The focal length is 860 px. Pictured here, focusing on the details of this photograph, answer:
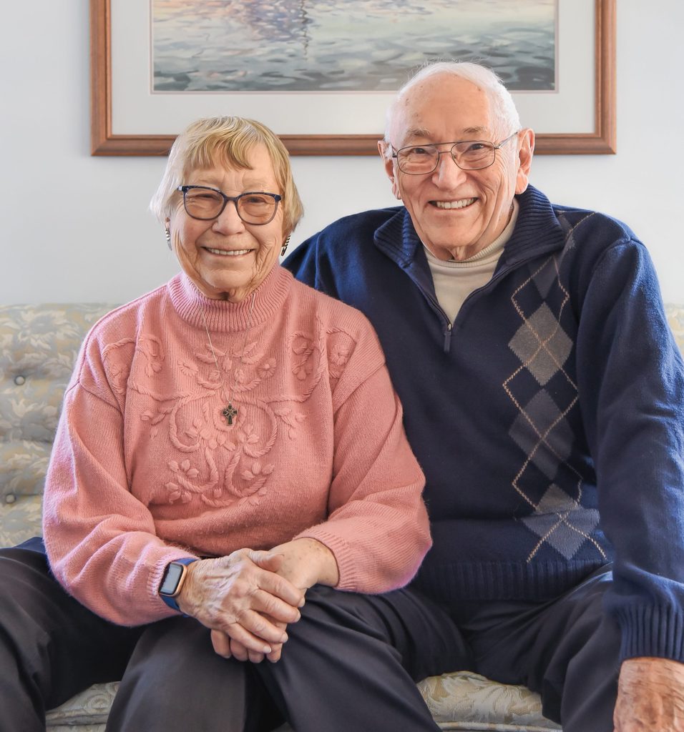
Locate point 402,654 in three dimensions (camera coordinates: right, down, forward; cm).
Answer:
(10, 47, 140)

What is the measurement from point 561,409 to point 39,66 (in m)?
1.58

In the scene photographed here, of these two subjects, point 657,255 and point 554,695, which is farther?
point 657,255

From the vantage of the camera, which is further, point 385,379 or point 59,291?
point 59,291

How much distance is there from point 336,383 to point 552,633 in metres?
0.55

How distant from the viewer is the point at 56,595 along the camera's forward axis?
144 centimetres

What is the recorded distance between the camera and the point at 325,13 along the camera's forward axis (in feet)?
7.14

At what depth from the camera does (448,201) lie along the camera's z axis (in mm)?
1603

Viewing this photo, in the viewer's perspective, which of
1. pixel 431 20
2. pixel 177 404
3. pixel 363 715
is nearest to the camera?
pixel 363 715

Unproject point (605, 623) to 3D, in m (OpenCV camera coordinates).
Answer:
(0.37, 0.36, 1.22)

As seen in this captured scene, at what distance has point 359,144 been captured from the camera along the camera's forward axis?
7.16 ft

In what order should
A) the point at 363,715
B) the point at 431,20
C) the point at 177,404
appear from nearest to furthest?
the point at 363,715
the point at 177,404
the point at 431,20

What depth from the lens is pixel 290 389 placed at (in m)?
1.53

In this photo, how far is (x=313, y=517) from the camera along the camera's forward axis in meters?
1.53

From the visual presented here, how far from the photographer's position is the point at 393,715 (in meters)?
1.23

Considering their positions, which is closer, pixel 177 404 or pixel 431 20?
pixel 177 404

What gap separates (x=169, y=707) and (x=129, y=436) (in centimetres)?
49

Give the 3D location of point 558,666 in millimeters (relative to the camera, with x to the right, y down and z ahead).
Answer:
(330, 459, 1318)

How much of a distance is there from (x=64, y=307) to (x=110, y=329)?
54cm

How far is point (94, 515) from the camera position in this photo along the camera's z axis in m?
1.45

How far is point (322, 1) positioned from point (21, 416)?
1.25 metres

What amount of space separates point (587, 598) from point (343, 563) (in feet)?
1.27

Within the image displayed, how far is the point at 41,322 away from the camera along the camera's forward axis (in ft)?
6.65
